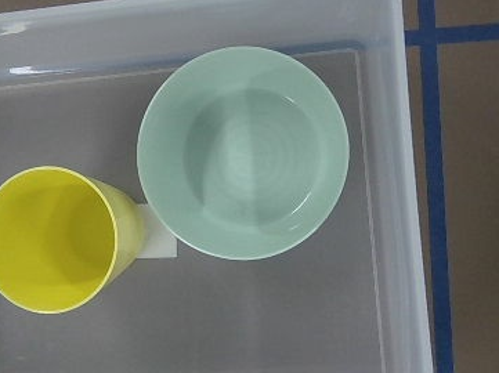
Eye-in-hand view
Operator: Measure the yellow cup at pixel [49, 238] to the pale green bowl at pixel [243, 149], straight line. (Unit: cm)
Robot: About 13.2 cm
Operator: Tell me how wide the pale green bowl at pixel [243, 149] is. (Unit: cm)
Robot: About 12.0 cm
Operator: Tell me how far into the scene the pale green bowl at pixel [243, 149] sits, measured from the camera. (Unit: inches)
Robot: About 15.8 in
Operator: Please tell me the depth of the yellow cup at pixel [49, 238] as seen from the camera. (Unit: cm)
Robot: About 39.4 cm
